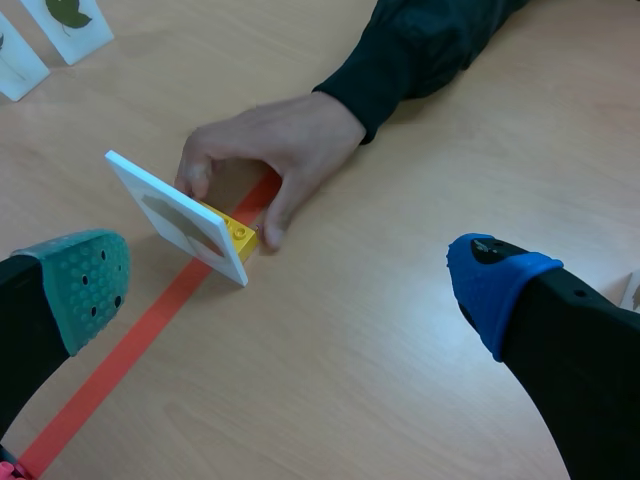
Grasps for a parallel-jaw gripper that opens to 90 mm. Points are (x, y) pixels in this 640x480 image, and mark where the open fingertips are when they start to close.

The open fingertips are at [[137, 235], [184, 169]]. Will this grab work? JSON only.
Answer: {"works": true}

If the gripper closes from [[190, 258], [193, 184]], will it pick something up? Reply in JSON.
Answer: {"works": true}

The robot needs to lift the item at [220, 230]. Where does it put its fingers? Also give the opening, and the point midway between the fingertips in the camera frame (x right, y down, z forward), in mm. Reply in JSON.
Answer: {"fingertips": [[142, 233], [195, 180]], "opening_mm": 51, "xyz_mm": [-107, -21, 267]}

